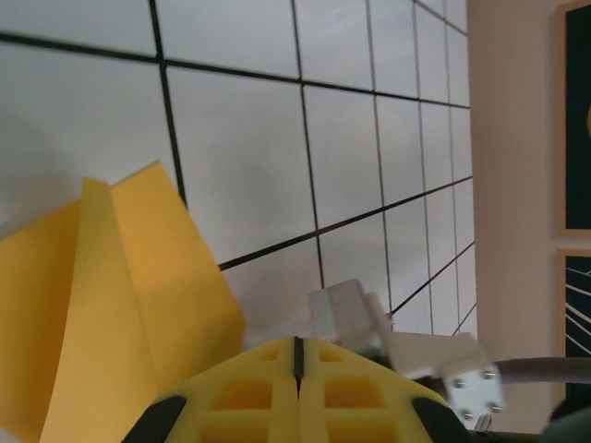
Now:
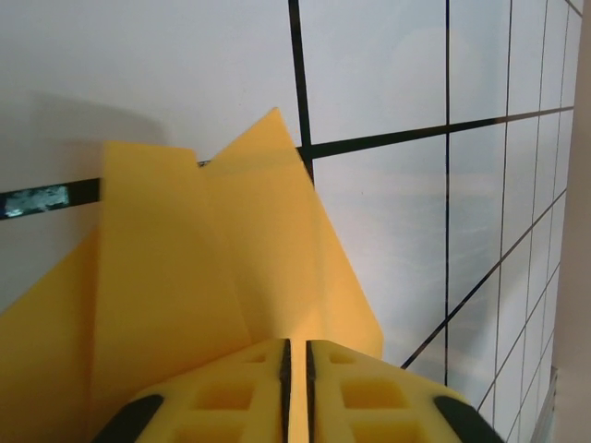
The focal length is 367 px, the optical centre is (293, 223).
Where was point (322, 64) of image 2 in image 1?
[204, 224]
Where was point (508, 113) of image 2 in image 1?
[385, 204]
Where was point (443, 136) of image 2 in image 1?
[313, 238]
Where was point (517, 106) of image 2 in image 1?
[396, 196]
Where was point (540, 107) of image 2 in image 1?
[425, 189]
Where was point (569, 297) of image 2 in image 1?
[489, 333]
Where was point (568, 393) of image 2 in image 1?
[499, 420]
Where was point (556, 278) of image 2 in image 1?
[472, 318]
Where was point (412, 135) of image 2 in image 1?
[282, 245]
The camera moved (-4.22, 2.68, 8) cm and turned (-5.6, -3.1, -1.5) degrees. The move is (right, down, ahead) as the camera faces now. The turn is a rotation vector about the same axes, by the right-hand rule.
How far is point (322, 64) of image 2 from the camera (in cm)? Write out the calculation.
In image 1: (204, 224)
Lens distortion: small
Without the rotation = (204, 224) rotated by (5.6, 3.1, 1.5) degrees = (225, 186)
Parallax in y = 186 - 64 = 122 px
Pixels from centre = 186 - 223 = -37 px
Depth = (focal length * move down - pixels from centre * move ahead) / parallax = (367 * 2.68 - (-37) * 8) / 122 = (983.56 - (-296)) / 122 = 1279.56 / 122 = 10.5 cm
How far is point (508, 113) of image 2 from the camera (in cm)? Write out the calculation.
In image 1: (385, 204)
Lens distortion: small
Without the rotation = (385, 204) rotated by (5.6, 3.1, 1.5) degrees = (408, 170)
Parallax in x = 408 - 508 = -100 px
Pixels from centre = 408 - 293 = 115 px
Depth = (focal length * move right - pixels from centre * move ahead) / parallax = (367 * (-4.22) - 115 * 8) / (-100) = (-1548.74 - 920) / (-100) = -2468.74 / (-100) = 24.7 cm
